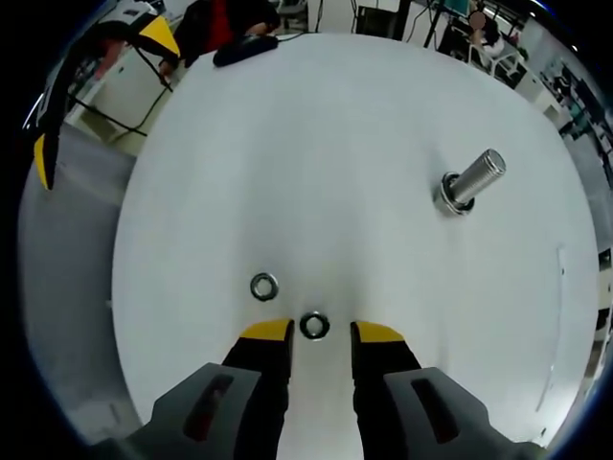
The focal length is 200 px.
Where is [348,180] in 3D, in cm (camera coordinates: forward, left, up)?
(14.8, -2.6, 4.0)

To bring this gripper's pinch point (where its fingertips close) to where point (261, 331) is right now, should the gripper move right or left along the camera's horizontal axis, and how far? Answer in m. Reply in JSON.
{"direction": "left", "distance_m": 0.029}

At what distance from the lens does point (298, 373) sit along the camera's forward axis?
11.2 cm

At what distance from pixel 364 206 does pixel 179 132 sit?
0.212 meters

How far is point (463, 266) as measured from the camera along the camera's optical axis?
0.127m

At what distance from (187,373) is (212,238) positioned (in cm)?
11.3

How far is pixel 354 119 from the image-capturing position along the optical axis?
6.54 inches

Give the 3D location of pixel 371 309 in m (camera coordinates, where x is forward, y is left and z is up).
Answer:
(0.123, -0.038, -0.048)

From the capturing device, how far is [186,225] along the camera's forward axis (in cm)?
14.1

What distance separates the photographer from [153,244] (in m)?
0.138

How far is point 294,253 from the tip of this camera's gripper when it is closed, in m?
0.053

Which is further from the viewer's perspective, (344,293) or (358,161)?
(358,161)

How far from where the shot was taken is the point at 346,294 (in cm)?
12.6

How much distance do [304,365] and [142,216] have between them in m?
0.194

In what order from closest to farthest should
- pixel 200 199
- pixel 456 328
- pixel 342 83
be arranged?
1. pixel 456 328
2. pixel 200 199
3. pixel 342 83

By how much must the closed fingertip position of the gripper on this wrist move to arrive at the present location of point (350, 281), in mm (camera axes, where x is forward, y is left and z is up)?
(3, -20, 32)

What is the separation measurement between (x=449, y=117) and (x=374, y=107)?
10.2cm

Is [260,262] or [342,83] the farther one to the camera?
[342,83]

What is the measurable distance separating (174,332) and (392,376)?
0.152m

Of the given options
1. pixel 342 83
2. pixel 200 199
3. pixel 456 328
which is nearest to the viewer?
pixel 456 328

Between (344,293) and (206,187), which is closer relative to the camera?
(344,293)

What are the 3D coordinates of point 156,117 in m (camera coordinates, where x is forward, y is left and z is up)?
(0.189, 0.223, 0.167)

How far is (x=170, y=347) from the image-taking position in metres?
0.115

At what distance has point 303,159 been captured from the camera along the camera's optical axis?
0.154m

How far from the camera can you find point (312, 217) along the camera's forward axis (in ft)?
0.460

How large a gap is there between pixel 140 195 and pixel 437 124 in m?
0.326

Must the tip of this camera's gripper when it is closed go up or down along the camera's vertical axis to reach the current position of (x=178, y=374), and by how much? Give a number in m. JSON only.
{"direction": "down", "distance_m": 0.051}
